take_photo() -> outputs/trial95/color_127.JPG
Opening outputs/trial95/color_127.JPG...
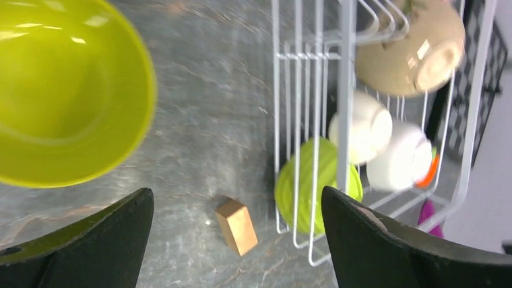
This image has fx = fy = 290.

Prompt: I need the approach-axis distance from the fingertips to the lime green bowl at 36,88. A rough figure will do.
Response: 7 cm

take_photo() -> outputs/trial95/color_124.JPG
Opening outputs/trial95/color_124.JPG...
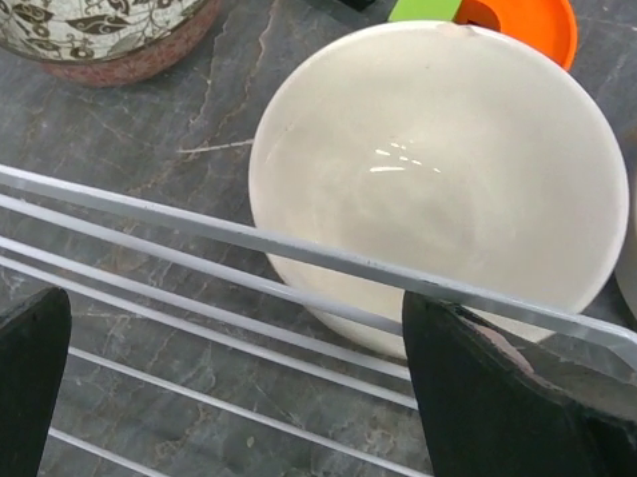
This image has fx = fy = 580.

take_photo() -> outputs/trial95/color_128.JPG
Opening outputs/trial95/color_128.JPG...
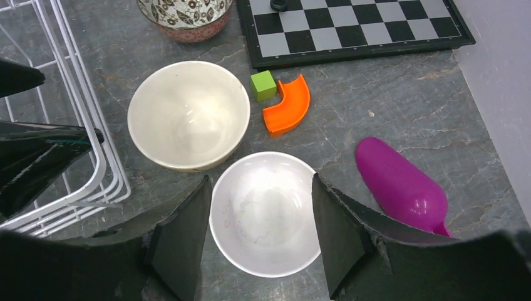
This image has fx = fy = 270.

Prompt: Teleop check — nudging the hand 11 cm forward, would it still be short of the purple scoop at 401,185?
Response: no

